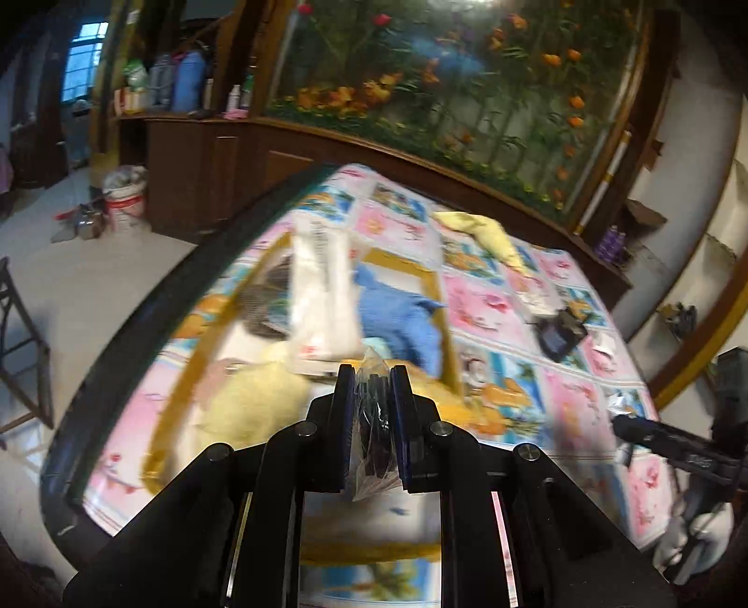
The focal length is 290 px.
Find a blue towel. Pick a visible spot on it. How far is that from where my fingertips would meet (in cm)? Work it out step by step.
Where the fingertips would meet: pixel (369, 381), depth: about 13.1 cm
Blue towel: pixel (393, 315), depth: about 24.1 cm
Ahead = object depth - fingertip depth = 24.1 - 13.1 = 11.0 cm
Right of the fingertips: about 2.0 cm
Down from the fingertips: about -2.7 cm
Distance = sqrt(ahead^2 + right^2 + down^2) = sqrt(11.0^2 + 2.0^2 + (-2.7)^2) = 11.5 cm
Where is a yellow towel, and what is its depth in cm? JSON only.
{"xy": [486, 231], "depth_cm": 54.4}
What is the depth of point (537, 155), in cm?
118.7
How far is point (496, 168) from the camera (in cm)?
126.4
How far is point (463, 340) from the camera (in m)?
0.327
